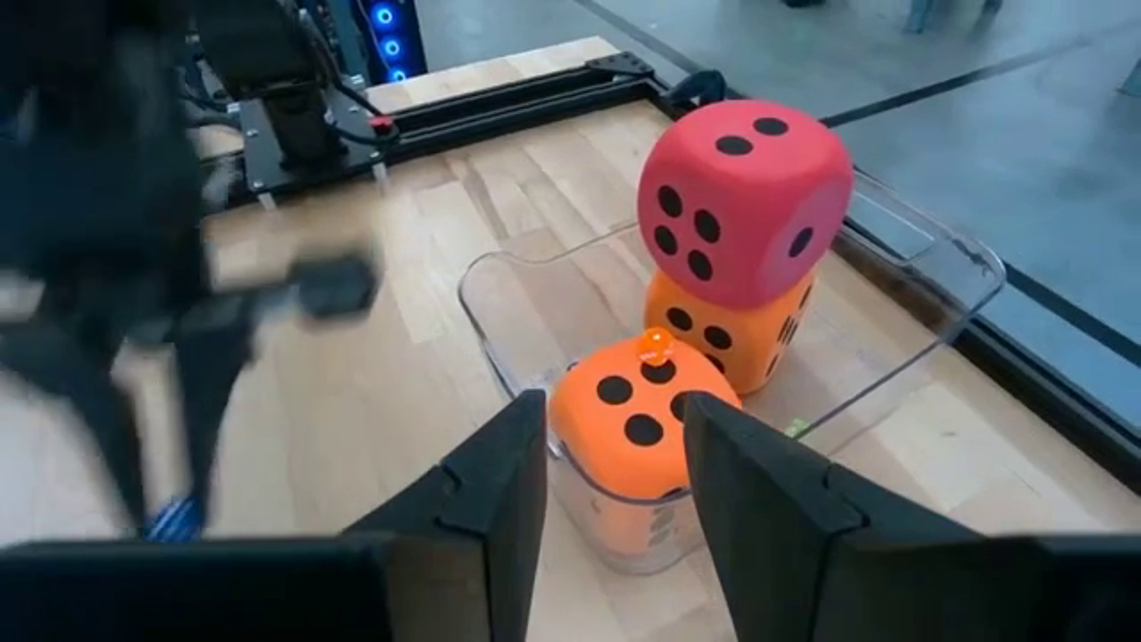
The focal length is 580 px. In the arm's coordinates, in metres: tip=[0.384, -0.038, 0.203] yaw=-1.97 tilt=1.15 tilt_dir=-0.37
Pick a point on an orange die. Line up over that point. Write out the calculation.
Orange die: pixel (730, 330)
Spot straight below the gripper: below the picture
Offset right in the picture ~ 0.069 m
Offset up in the picture ~ 0.157 m
Picture right, in the arm's axes = (cos(yaw), sin(yaw)) = (cos(-1.97), sin(-1.97)) = (-0.389, -0.921)
Picture up, in the arm's axes = (-sin(yaw), cos(yaw)) = (0.921, -0.389)
Move = offset right * picture right + offset up * picture up = 0.069 * (-0.389, -0.921) + 0.157 * (0.921, -0.389) = (0.118, -0.125) m
Target = tip + move = (0.384, -0.038) + (0.118, -0.125) = (0.502, -0.163) m
Distance to move = sqrt(0.118**2 + (-0.125)**2) = 0.172 m
Lined up already (within 0.02 m)? 0.172 >= 0.02, so no
